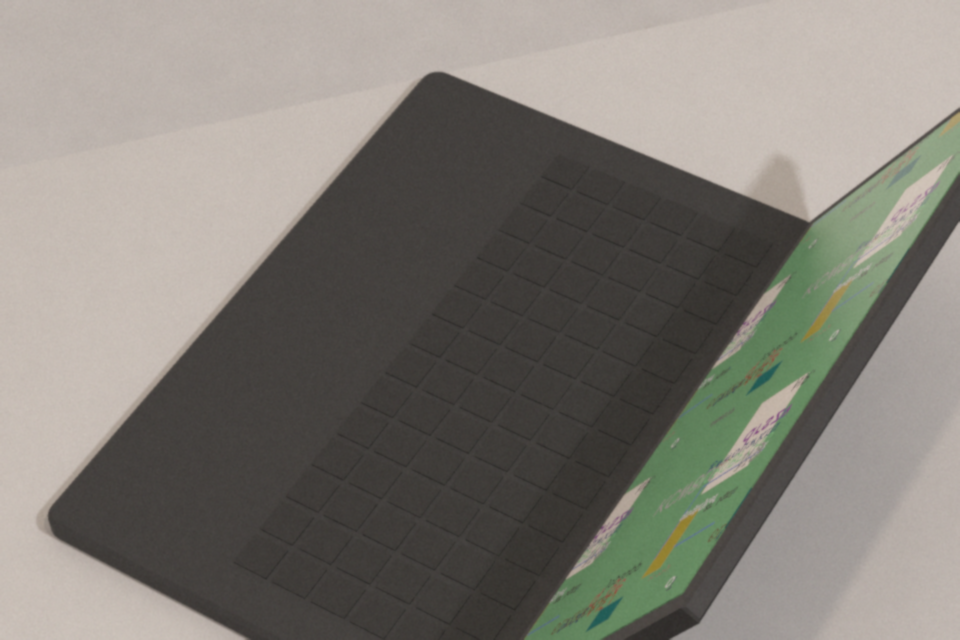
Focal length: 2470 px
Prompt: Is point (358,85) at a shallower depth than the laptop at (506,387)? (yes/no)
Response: No.

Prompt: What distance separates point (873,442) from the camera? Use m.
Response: 1.051m.

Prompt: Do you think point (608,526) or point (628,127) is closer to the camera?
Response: Point (608,526).

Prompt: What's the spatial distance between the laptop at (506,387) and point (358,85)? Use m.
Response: 1.255m.

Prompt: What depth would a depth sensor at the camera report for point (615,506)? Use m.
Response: 1.014m.

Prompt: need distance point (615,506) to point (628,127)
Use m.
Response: 0.233m.

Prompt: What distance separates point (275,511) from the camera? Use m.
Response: 1.023m.

